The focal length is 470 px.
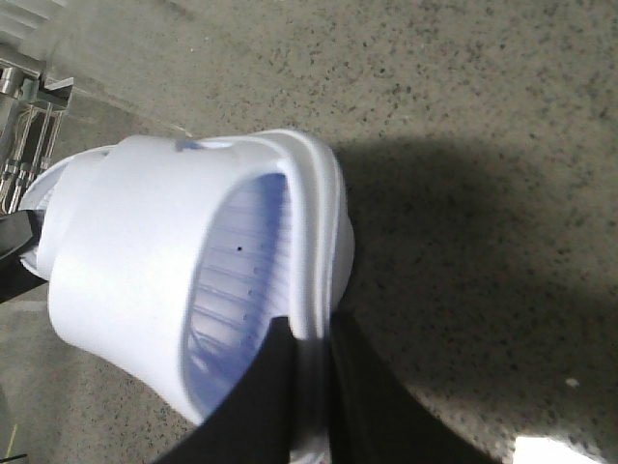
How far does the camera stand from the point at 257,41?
1.171ft

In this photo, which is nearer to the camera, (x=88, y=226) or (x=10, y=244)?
(x=88, y=226)

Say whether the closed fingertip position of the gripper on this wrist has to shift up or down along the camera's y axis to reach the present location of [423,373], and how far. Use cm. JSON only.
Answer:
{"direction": "down", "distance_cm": 2.9}

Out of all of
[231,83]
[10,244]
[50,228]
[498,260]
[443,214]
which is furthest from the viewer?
[231,83]

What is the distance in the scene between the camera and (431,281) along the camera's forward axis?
0.198 m

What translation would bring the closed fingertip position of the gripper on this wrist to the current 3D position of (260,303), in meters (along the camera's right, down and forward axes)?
(-0.017, -0.007, 0.027)

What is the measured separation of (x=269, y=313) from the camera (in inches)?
5.64

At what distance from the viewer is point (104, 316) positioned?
0.141 metres

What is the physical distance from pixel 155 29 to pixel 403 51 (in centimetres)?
38.7

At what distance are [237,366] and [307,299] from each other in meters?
0.048

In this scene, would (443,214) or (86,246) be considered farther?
(443,214)

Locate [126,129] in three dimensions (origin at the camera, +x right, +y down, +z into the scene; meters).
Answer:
(-0.205, -0.103, 0.525)

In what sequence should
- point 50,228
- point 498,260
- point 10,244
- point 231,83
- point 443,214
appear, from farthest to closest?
point 231,83
point 10,244
point 50,228
point 443,214
point 498,260

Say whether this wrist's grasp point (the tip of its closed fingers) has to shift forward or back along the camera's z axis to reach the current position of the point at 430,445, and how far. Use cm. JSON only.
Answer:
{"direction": "back", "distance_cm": 5.4}

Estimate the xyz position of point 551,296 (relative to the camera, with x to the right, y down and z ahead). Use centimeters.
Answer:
(8.2, 2.5, 16.3)

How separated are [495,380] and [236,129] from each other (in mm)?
250

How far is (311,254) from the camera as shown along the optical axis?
0.106 meters

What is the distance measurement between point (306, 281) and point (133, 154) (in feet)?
0.296

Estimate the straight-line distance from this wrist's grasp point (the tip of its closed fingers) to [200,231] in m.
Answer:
0.045

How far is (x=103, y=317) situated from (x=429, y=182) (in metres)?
0.141

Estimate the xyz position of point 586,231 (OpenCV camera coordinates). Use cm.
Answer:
(9.2, 0.3, 16.0)

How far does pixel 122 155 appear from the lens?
0.163 meters

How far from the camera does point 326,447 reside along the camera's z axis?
9.1 centimetres

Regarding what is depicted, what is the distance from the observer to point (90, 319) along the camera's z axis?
0.475 feet

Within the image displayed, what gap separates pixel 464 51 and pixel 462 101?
0.080ft

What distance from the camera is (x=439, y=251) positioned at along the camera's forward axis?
199 mm

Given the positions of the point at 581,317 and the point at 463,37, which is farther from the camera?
the point at 463,37
